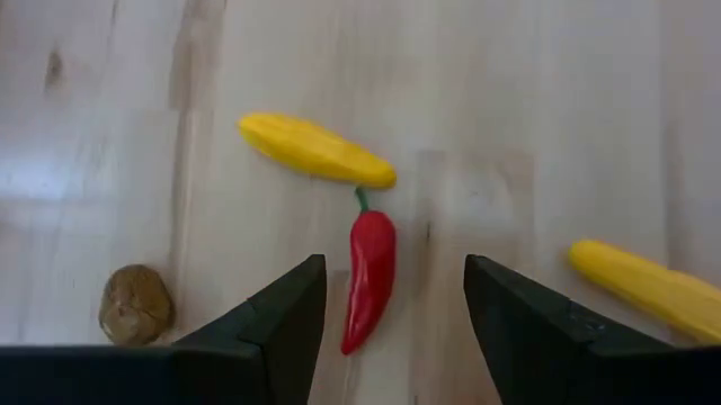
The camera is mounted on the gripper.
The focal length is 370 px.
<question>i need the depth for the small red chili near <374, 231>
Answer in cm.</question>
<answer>13.0 cm</answer>
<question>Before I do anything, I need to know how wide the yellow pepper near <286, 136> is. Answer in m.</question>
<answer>0.017 m</answer>
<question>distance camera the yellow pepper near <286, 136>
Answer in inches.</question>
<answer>5.2 in</answer>
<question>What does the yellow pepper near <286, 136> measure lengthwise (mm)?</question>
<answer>62 mm</answer>
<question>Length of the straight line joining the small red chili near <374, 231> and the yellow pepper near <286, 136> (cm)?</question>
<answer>4.7 cm</answer>
